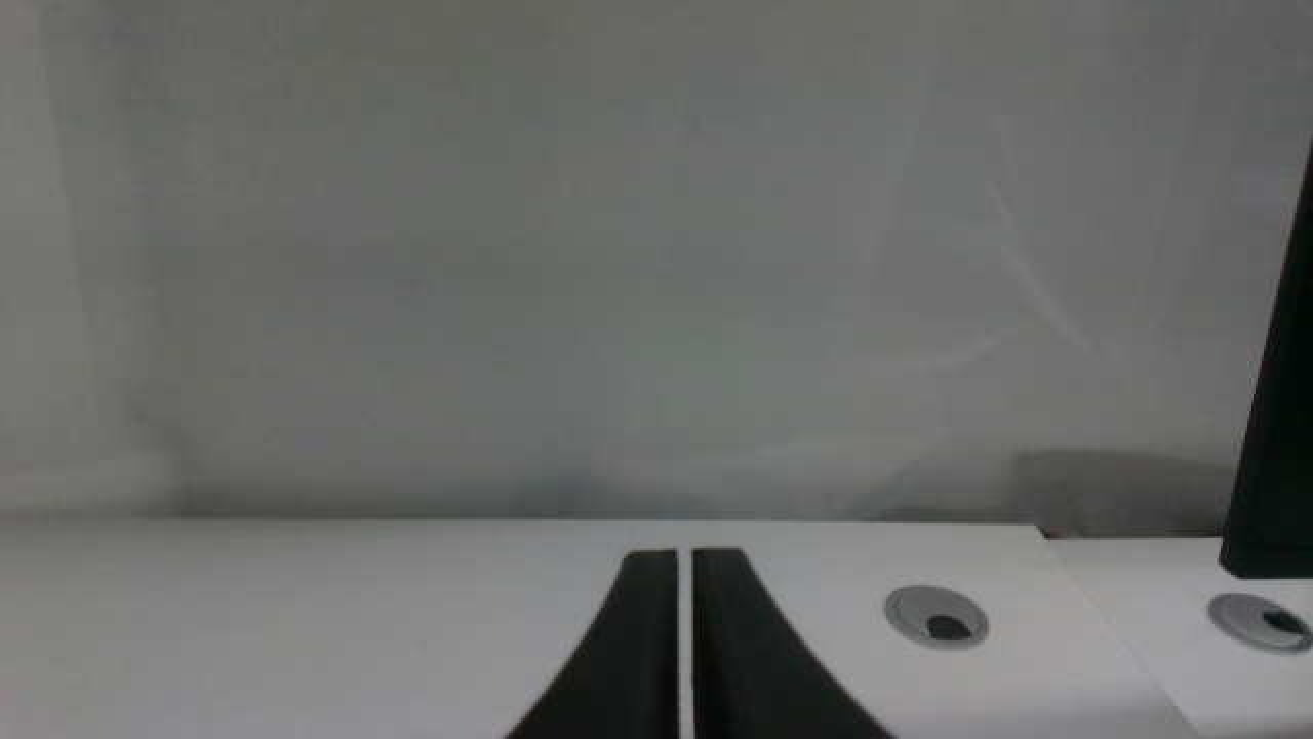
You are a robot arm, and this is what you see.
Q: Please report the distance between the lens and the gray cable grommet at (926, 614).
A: 530 mm
